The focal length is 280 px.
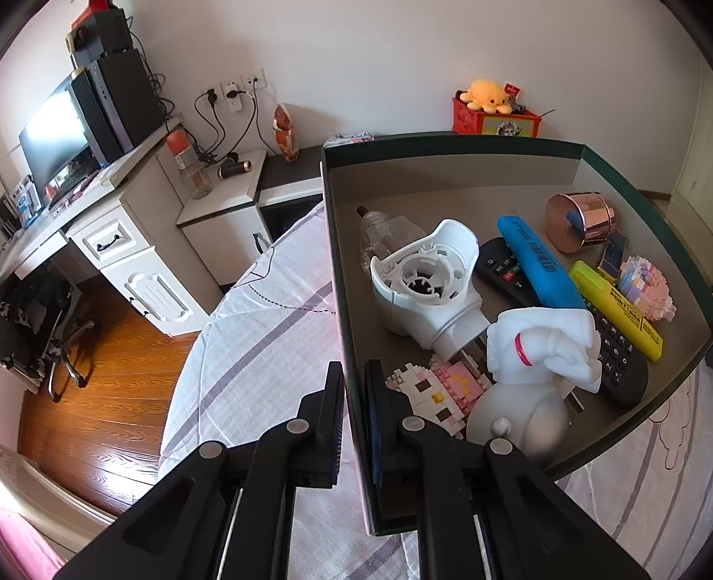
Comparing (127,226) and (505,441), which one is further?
(127,226)

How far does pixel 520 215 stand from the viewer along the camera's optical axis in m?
0.212

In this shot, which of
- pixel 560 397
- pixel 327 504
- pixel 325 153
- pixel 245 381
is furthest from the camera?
pixel 325 153

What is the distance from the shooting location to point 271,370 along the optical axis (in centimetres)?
15.4

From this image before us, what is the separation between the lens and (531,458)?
72 millimetres

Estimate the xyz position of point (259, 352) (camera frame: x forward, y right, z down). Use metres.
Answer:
(0.162, -0.059, 0.037)

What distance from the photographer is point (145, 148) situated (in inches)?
24.37

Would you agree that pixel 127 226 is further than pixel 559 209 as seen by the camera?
Yes

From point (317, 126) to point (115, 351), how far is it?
142.5cm

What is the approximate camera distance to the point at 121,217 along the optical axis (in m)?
0.560

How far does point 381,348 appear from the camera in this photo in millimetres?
147

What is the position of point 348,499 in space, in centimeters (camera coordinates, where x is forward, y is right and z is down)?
(10.8, -0.3, 9.9)

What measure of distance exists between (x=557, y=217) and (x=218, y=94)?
1.146m

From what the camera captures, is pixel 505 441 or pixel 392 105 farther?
pixel 392 105

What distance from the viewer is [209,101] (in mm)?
802

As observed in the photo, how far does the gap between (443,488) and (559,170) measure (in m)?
0.312

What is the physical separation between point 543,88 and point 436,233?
1461 mm

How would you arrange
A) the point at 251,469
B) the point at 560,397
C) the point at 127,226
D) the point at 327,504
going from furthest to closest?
the point at 127,226 → the point at 327,504 → the point at 560,397 → the point at 251,469

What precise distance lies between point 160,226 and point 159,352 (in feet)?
1.980

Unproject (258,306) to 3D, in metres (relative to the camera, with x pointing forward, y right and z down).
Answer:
(0.184, -0.066, 0.011)

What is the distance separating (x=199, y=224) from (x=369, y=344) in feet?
2.928

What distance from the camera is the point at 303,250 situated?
0.693ft

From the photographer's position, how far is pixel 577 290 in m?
0.127
